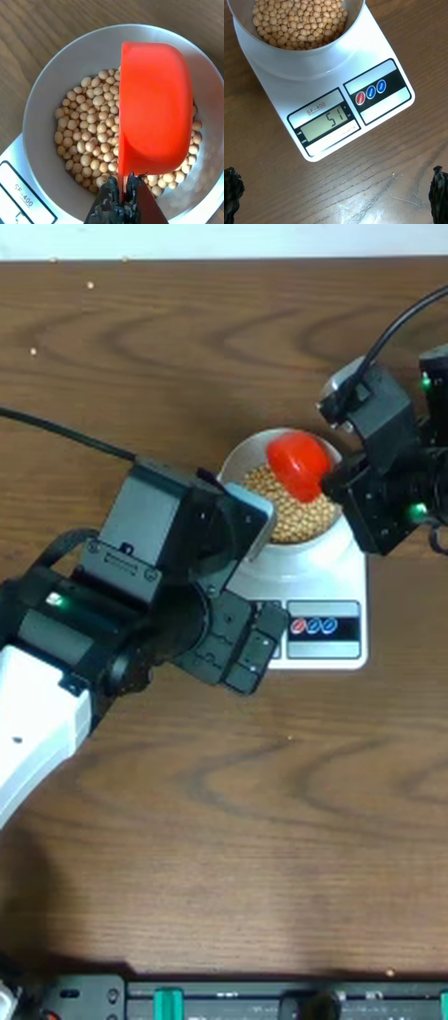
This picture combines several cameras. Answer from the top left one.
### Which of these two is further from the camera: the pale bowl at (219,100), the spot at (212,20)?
the spot at (212,20)

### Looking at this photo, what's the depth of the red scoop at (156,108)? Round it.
11 cm

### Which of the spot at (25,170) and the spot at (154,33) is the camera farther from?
the spot at (25,170)

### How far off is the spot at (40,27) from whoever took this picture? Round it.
29 cm

